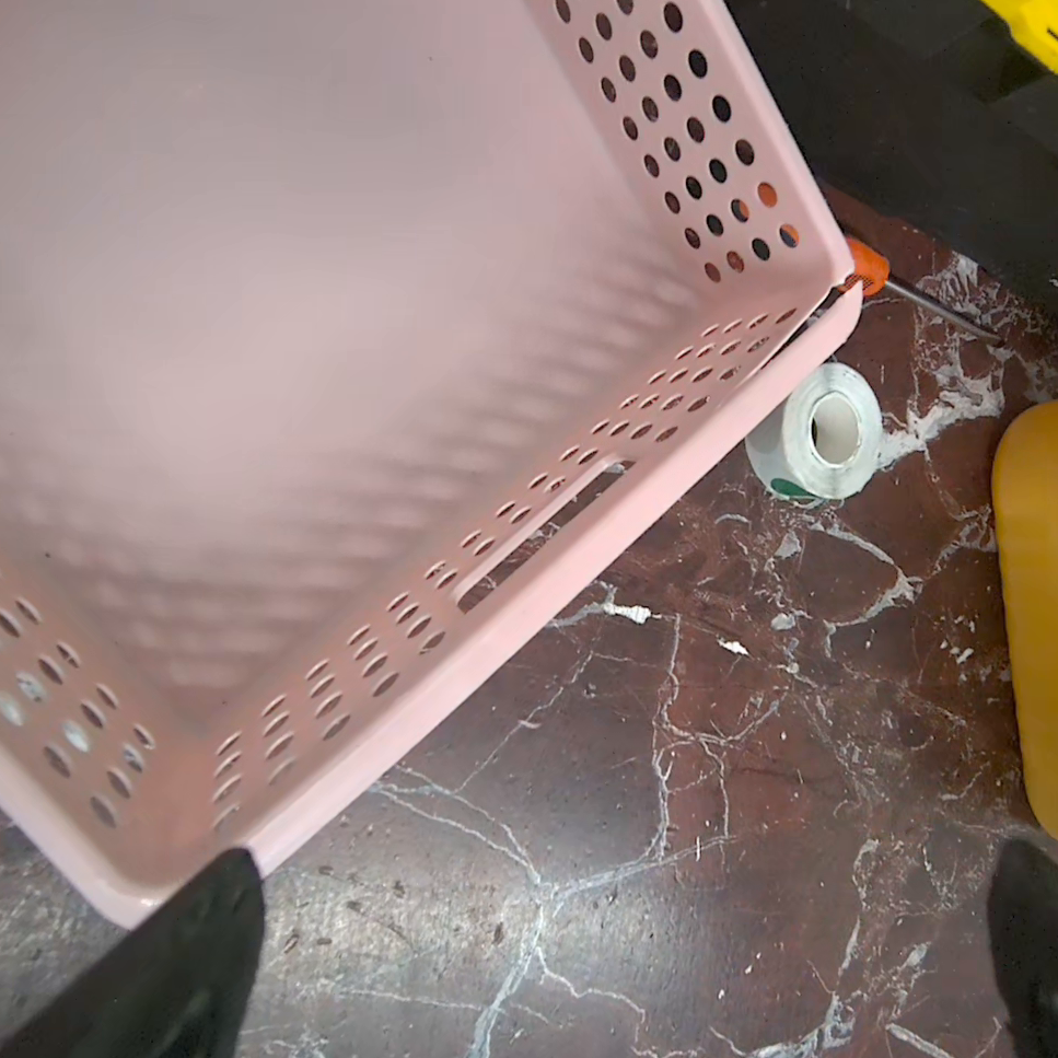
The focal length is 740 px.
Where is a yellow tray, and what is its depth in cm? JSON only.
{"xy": [1046, 472], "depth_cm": 35.0}
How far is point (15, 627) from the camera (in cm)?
18.5
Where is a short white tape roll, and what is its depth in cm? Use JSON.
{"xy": [813, 449], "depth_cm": 30.5}
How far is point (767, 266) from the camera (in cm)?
26.3
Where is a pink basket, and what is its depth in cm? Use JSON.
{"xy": [141, 303], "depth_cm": 22.5}
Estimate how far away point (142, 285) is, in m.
0.225
